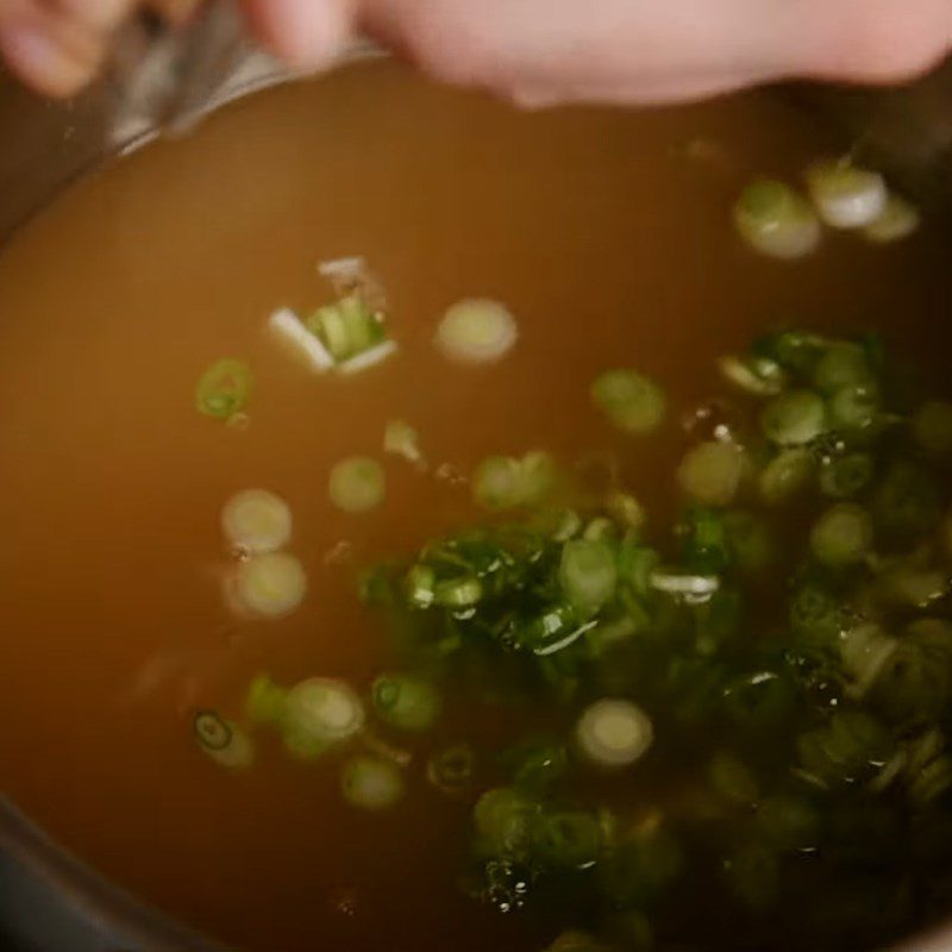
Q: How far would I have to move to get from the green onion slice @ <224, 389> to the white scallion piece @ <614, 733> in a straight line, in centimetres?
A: I get 7.0cm.
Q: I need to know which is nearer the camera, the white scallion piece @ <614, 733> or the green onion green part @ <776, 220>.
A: Should be the white scallion piece.
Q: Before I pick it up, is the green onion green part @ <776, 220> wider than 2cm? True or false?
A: false
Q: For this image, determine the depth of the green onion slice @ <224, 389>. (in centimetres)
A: It's roughly 34.7cm from the lens.
